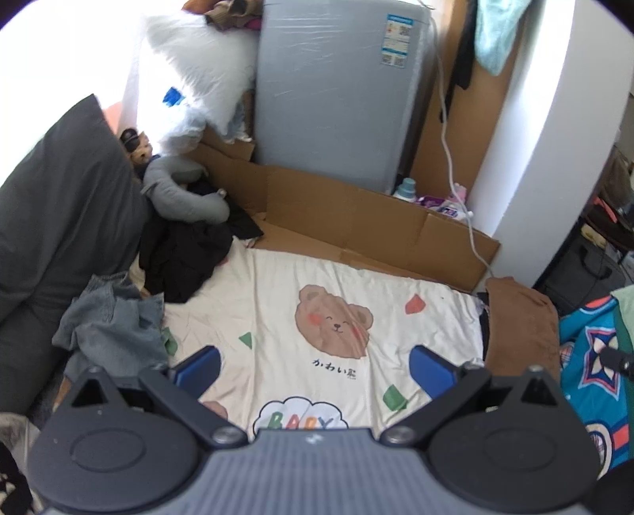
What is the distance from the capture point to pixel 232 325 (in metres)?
0.655

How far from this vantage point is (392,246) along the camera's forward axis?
844mm

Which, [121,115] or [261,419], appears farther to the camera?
[121,115]

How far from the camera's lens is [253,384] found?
564 mm

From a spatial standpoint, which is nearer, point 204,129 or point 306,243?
point 204,129

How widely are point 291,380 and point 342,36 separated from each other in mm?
818

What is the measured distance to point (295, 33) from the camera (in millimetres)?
555

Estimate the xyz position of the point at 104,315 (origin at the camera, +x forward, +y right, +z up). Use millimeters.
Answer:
(506, -455, -80)

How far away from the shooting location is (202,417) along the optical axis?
0.063 m

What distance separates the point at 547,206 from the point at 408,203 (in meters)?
0.401

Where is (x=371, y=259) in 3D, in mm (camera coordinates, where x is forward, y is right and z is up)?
(896, 176, 58)

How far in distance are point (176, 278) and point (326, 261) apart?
41.7 centimetres

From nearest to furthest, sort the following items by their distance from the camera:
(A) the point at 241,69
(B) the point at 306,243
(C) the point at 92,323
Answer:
1. (C) the point at 92,323
2. (A) the point at 241,69
3. (B) the point at 306,243

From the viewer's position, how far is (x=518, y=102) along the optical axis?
57.0 cm

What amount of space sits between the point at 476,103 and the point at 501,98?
0.309 ft

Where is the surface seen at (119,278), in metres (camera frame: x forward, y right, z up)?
(0.642, -0.515, 0.000)

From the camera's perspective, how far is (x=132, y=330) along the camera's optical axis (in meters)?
0.516

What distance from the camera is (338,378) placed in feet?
1.966

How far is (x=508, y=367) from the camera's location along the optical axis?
0.555 meters

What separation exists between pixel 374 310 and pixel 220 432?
701 millimetres

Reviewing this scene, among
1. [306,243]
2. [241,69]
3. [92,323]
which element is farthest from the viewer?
[306,243]

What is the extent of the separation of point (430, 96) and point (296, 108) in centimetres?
44.1

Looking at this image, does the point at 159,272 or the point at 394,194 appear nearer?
the point at 159,272
